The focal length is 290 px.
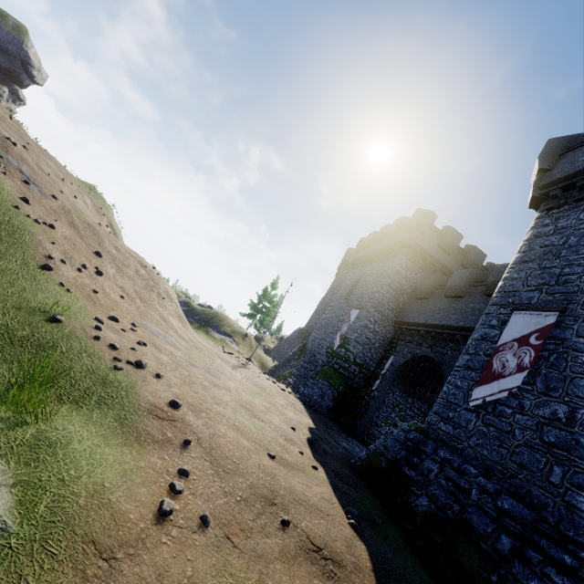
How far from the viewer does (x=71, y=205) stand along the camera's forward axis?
588 inches

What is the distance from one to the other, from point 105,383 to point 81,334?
6.48ft

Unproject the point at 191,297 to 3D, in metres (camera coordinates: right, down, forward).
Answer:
(-15.42, 0.91, 44.66)

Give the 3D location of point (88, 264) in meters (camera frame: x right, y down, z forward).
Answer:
(-7.99, -1.09, 11.48)

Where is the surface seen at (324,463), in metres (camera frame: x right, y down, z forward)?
(1.03, 5.47, 9.33)

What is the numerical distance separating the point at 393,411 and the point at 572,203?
14.4 m

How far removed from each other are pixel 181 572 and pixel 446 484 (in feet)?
26.5

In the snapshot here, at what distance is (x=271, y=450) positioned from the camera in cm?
755

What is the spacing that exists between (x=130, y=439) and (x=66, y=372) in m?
1.99

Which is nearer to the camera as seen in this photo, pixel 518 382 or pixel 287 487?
pixel 287 487

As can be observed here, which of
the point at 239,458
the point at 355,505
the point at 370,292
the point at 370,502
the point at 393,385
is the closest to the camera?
the point at 239,458

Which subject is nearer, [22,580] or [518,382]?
[22,580]

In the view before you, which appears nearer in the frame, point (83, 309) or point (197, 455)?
point (197, 455)

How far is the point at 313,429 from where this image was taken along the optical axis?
513 inches

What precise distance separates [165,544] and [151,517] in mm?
371

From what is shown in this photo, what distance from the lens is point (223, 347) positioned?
26.5 metres

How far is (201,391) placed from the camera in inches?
329

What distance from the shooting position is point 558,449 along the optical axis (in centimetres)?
723

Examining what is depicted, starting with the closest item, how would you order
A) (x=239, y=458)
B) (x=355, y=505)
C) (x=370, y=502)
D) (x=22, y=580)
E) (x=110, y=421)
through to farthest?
(x=22, y=580)
(x=110, y=421)
(x=239, y=458)
(x=355, y=505)
(x=370, y=502)

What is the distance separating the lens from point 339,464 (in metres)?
10.3

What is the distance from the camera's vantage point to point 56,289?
831 cm

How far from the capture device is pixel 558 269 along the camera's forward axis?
10.2 m

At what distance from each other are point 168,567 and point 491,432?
9.36 metres
